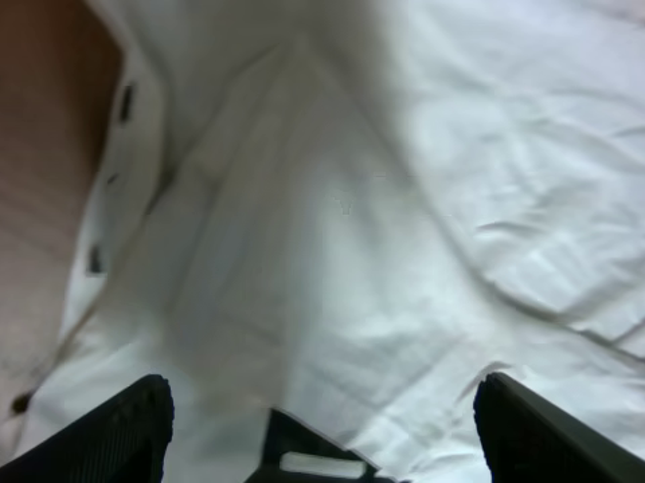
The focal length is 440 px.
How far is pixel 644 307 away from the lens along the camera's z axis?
30.3 cm

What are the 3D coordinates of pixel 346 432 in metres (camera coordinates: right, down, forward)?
(0.012, 0.096, 0.217)

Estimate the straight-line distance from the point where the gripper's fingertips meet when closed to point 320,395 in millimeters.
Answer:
120

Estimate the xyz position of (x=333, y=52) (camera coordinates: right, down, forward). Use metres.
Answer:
(0.005, -0.080, 0.184)

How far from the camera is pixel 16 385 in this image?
0.157m

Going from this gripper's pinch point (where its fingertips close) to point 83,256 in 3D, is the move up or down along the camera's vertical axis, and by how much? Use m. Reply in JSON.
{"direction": "up", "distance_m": 0.028}

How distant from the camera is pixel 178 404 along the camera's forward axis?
0.181 m

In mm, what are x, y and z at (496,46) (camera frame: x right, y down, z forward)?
(87, -98, 217)

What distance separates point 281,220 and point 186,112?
0.187ft

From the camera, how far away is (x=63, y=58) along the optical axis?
14.7 centimetres

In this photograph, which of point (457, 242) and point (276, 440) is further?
point (457, 242)

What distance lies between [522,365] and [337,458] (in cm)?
12.5

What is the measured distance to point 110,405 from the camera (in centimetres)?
7.5

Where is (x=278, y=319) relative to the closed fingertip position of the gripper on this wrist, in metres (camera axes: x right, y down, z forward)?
(-0.019, 0.001, 0.098)

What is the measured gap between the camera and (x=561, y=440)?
6.5 cm

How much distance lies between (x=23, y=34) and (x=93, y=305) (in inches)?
3.72

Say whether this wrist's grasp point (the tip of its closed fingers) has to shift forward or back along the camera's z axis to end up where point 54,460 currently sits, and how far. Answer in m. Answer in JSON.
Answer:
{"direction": "back", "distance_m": 0.037}

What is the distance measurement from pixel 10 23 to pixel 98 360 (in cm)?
12.0

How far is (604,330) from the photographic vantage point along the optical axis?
28.9 cm

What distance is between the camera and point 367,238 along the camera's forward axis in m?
0.205

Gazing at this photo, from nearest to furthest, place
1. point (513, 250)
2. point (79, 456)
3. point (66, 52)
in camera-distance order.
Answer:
point (79, 456) → point (66, 52) → point (513, 250)

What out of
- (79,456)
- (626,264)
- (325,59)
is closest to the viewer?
(79,456)

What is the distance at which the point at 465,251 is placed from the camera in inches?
9.05

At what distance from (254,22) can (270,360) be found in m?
0.141

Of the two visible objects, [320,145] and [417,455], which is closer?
[320,145]

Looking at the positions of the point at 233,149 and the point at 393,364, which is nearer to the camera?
the point at 233,149

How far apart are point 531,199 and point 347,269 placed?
0.391 feet
